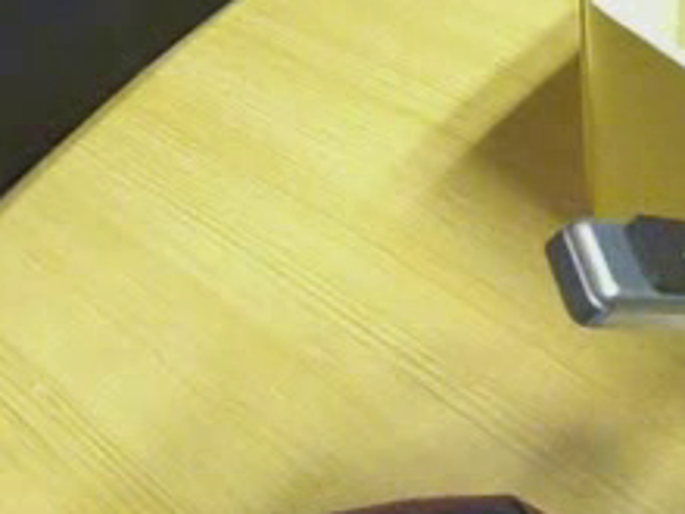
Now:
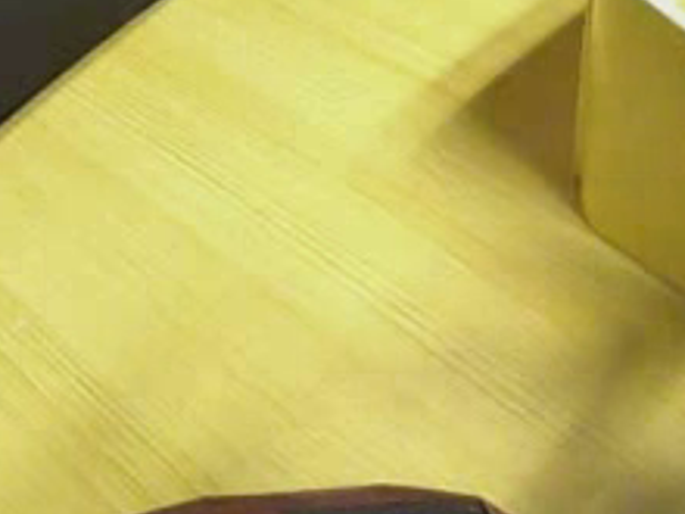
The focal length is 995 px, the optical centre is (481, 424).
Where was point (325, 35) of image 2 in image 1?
[331, 81]
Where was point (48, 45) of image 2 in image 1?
[52, 104]
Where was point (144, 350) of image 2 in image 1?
[161, 409]
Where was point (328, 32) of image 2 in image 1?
[334, 78]
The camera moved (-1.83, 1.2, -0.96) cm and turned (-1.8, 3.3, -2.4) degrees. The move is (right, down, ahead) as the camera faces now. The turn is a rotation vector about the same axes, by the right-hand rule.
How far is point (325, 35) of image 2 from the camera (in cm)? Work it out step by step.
Match in image 1: (331, 81)
Lens distortion: too large to triangulate
Depth ≈ 57.2 cm
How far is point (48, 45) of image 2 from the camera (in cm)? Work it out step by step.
Match in image 1: (52, 104)
Lens distortion: too large to triangulate
Depth ≈ 51.0 cm
